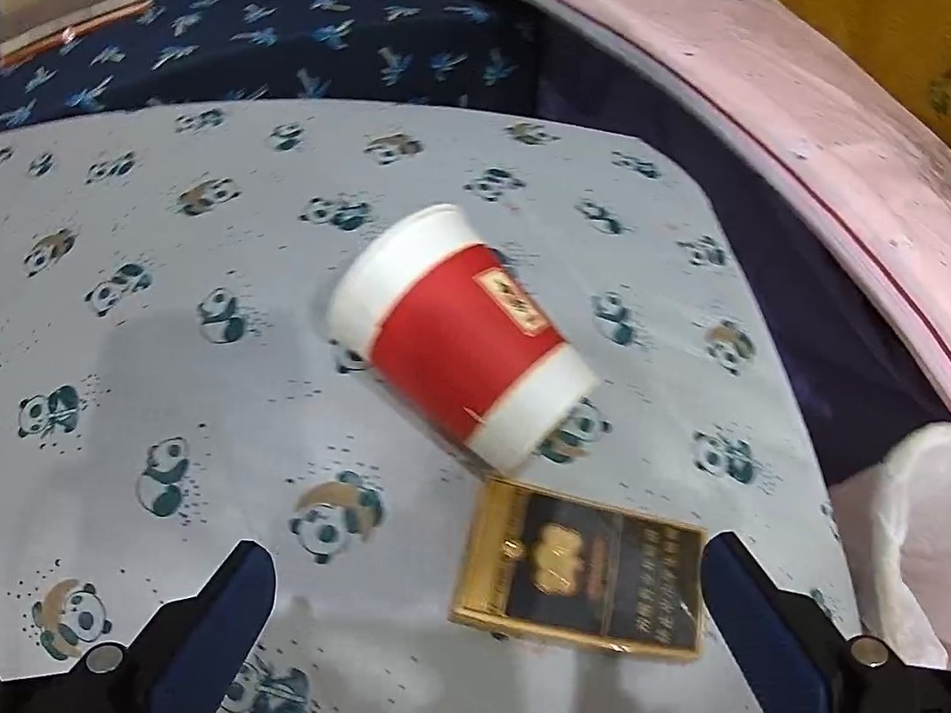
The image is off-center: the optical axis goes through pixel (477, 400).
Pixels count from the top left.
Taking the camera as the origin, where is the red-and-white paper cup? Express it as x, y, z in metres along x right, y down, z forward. (-0.007, -0.008, 0.185)
